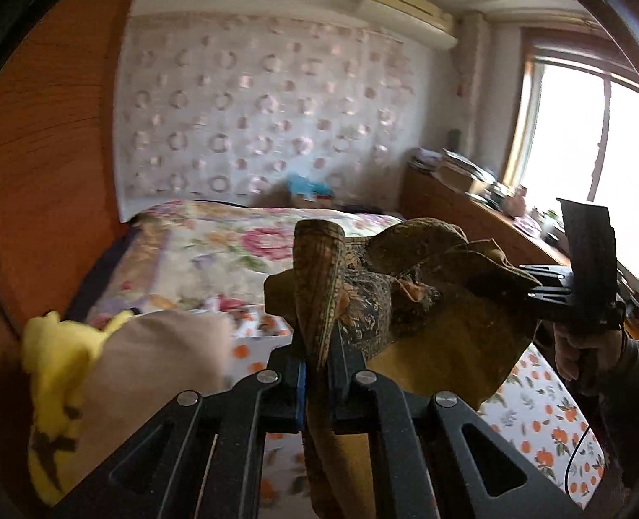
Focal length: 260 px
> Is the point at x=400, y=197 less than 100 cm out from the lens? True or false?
false
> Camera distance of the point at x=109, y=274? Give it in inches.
24.3 in
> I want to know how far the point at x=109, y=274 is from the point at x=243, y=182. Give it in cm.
135.4 cm
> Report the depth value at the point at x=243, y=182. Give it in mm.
1815 mm
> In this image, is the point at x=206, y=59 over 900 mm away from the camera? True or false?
true
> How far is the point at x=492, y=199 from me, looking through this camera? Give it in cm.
152.9 cm
